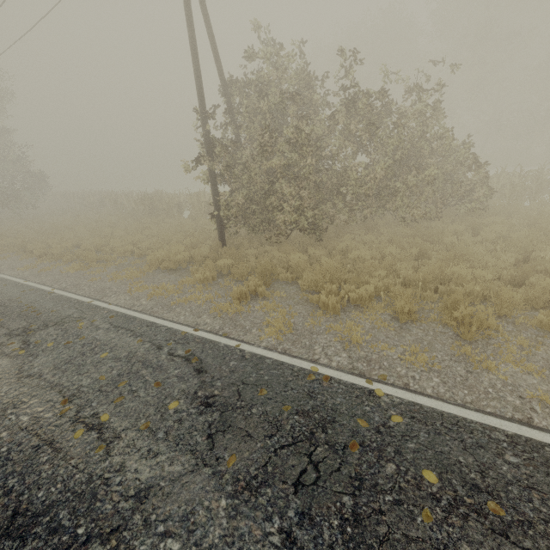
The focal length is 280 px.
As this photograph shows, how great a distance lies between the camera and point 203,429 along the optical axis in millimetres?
3803

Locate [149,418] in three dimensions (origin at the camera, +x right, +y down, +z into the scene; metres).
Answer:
(-1.85, 2.11, 4.05)

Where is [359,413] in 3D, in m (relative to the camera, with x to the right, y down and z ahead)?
(1.18, 1.93, 3.83)

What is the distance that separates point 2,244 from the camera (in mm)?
16250

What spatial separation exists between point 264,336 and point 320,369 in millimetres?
1552

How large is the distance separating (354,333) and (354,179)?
20.4ft

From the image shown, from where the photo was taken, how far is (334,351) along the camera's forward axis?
17.5 feet

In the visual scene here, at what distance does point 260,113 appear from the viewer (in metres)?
10.8

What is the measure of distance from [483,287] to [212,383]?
6.28m

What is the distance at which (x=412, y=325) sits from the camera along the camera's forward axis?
582 centimetres

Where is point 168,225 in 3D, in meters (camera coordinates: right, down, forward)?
(-6.45, -2.98, 16.58)

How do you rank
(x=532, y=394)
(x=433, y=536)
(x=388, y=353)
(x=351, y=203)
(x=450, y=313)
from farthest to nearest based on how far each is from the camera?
(x=351, y=203) → (x=450, y=313) → (x=388, y=353) → (x=532, y=394) → (x=433, y=536)

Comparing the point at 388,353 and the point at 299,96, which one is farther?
the point at 299,96

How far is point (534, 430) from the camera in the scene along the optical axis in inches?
135

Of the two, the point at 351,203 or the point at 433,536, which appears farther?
the point at 351,203

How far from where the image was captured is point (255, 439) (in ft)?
11.8

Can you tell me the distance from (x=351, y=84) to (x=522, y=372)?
8908mm

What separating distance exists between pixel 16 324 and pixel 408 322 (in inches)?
379

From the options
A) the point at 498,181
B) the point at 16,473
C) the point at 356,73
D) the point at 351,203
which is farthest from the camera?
the point at 356,73

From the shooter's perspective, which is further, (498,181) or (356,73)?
(356,73)

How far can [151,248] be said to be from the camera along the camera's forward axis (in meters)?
13.0

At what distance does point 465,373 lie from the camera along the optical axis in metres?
4.53
